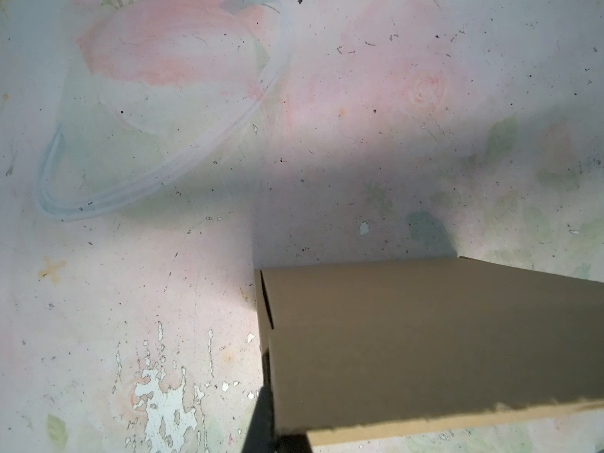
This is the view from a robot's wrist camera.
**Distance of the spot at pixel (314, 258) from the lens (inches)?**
approx. 9.9in

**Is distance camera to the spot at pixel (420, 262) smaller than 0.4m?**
yes

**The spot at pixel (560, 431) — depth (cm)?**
approx. 29.6cm

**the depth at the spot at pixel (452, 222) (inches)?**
approx. 11.1in

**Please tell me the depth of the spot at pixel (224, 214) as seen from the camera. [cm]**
approx. 23.8cm

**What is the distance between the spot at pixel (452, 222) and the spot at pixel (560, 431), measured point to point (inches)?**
approx. 9.6in

